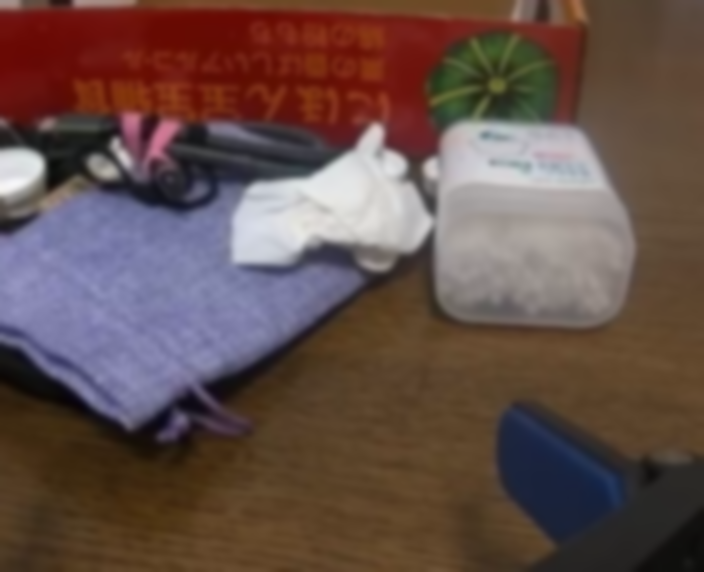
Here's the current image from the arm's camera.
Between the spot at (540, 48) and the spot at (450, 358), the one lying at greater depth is the spot at (540, 48).
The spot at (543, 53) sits 0.33 m from the camera.
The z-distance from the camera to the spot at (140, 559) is 0.19 m.
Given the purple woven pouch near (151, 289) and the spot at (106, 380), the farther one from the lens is the purple woven pouch near (151, 289).
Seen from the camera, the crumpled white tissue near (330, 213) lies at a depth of 0.26 m.
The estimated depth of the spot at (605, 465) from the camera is 0.10 m.
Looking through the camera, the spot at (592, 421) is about 0.24 m away.
